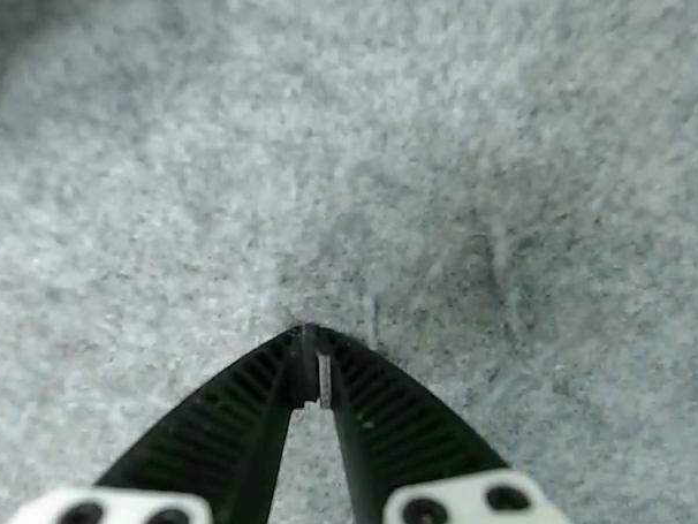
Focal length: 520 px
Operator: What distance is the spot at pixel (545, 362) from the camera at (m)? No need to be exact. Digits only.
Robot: 0.12
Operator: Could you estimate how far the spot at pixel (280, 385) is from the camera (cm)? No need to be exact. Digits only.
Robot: 10
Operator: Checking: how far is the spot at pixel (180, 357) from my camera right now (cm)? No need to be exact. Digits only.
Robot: 12
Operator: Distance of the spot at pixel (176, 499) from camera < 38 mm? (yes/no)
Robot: No.
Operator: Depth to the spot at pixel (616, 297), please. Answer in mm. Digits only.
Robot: 113
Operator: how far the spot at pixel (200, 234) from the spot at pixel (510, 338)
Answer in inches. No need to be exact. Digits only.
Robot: 3
